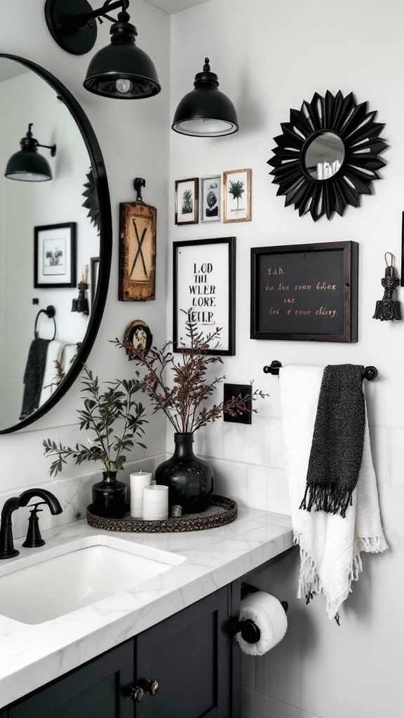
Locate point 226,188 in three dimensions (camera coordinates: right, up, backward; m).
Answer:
(0.08, 0.55, -2.05)

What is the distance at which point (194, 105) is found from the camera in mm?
1756

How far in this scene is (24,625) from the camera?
1.21 meters

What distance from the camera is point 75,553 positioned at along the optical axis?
1.70 meters

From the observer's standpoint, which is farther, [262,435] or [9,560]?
[262,435]

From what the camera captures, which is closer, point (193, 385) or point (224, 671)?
point (224, 671)

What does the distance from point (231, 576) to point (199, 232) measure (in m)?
1.12

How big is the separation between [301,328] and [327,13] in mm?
910

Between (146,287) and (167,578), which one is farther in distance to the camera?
(146,287)

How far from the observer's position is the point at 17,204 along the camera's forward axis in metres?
1.62

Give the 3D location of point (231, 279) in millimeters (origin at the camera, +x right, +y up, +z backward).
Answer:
(93, 254, -2035)

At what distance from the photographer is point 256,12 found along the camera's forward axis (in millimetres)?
1979

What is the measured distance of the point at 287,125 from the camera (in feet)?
6.20

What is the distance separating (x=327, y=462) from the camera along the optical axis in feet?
5.65

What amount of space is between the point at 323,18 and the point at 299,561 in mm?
1612

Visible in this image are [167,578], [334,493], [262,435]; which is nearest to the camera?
[167,578]

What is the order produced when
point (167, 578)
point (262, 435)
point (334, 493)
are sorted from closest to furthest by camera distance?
point (167, 578), point (334, 493), point (262, 435)

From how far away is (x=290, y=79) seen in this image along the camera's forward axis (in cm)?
191

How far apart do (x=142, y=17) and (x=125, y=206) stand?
2.07 ft

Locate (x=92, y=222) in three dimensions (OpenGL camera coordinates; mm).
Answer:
(-321, 402, -1875)

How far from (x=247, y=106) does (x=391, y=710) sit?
1828 mm

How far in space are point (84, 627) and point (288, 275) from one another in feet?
3.74

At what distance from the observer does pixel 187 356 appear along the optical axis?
218 cm
